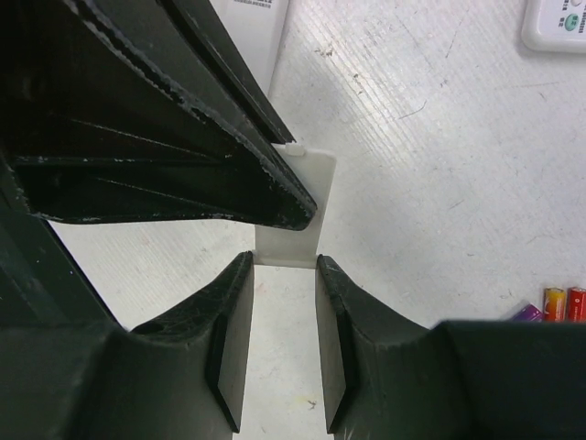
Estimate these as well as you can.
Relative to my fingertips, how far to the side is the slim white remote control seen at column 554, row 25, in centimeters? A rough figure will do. It comes to 15 centimeters right.
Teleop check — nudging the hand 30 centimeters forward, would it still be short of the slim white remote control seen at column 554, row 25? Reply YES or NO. NO
